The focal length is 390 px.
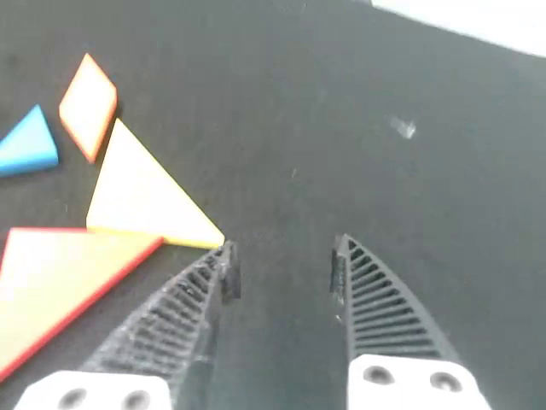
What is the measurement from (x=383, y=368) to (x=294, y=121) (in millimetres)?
217

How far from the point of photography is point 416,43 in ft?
1.232

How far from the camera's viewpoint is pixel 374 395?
0.072 m

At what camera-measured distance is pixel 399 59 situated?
0.354 metres

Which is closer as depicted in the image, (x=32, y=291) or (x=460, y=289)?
(x=32, y=291)

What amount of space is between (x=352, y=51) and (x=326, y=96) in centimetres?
7.2

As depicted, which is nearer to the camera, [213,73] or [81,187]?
[81,187]

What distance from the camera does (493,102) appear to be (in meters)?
0.358

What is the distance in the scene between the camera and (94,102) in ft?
0.744

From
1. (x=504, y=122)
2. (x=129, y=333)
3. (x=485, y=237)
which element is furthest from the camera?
(x=504, y=122)

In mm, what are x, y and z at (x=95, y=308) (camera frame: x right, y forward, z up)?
(-78, 177, -50)

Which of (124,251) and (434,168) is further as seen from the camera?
(434,168)

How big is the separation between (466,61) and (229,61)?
0.807ft

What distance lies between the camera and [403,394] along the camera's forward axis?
0.072m

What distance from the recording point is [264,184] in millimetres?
239

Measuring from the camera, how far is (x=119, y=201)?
0.200 metres

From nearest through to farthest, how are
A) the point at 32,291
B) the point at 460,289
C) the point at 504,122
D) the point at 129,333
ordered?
the point at 129,333 → the point at 32,291 → the point at 460,289 → the point at 504,122

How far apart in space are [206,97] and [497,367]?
24.0 centimetres

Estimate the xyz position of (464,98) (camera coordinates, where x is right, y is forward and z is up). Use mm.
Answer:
(176, 348, 90)

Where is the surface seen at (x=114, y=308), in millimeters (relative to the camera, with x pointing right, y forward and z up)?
(-70, 179, -50)

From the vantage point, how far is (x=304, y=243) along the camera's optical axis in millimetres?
224

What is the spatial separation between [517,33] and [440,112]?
0.673ft
